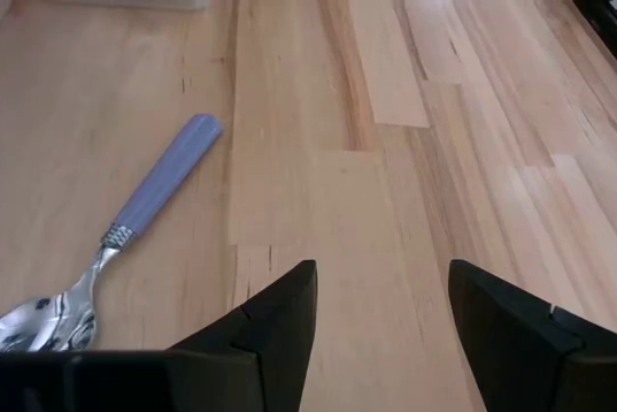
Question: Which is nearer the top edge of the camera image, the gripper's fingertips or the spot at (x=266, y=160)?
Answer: the spot at (x=266, y=160)

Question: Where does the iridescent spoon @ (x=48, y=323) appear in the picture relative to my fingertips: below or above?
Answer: below

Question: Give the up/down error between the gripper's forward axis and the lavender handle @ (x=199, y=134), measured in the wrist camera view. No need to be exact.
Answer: 0.02 metres up

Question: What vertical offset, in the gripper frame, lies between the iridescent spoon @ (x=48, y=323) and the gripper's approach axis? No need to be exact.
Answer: 0.04 metres down

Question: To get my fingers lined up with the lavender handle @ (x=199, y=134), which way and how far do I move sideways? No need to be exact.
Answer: 0.10 metres left

